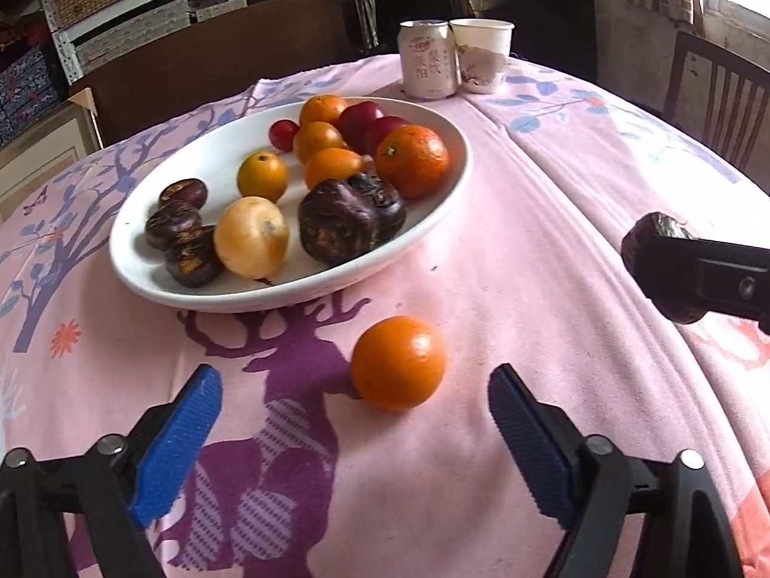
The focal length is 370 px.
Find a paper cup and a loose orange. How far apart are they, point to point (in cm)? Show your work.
Paper cup: at (483, 52), depth ≈ 33.5 cm
Loose orange: at (398, 363), depth ≈ 12.5 cm
Offset in the image plane ≈ 29.6 cm
Depth offset = 33.5 - 12.5 = 21.0 cm
Distance = sqrt(offset in the image plane^2 + depth offset^2) = sqrt(29.6^2 + 21.0^2) = 36.3 cm
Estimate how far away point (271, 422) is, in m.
0.144
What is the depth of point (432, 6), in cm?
202.0
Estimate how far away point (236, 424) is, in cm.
14.5
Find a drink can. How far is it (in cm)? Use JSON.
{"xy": [428, 58], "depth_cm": 34.5}
